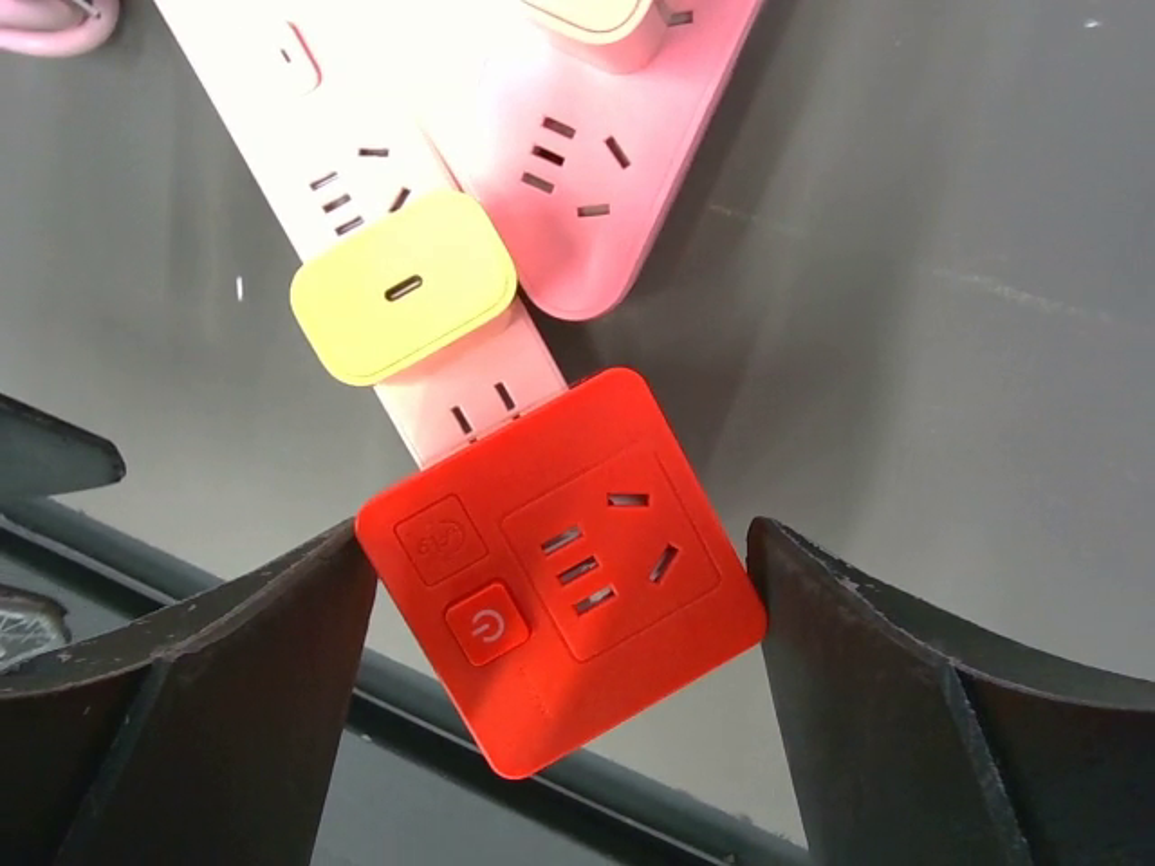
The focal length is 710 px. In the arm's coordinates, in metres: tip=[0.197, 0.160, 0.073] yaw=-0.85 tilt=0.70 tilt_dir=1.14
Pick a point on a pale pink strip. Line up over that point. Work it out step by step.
Pale pink strip: pixel (334, 136)
Where the gripper would land: (559, 534)
Error right in the image ≈ -0.071 m
Error up in the image ≈ 0.086 m
Image right, in the arm's axes = (cos(yaw), sin(yaw)) = (cos(-0.85), sin(-0.85)) = (0.660, -0.751)
Image up, in the arm's axes = (-sin(yaw), cos(yaw)) = (0.751, 0.660)
Move = error right · image right + error up · image up = -0.071 · (0.660, -0.751) + 0.086 · (0.751, 0.660) = (0.018, 0.110) m
Goal = tip + move = (0.197, 0.160) + (0.018, 0.110) = (0.215, 0.270) m
Distance to move = √(0.018² + 0.110²) = 0.111 m
Lined up to begin with (within 0.02 m)? 0.111 ≥ 0.02, so no
